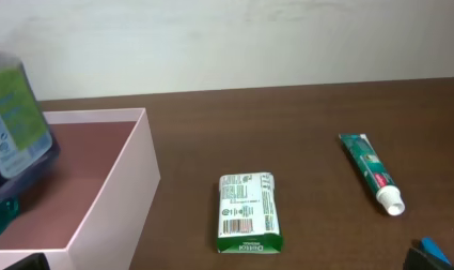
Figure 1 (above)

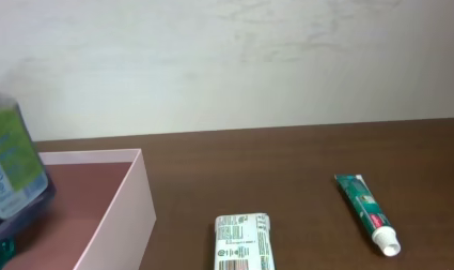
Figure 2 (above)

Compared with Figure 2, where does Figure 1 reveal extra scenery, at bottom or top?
bottom

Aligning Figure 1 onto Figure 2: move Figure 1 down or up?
down

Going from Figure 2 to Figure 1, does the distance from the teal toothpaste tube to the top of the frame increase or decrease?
decrease

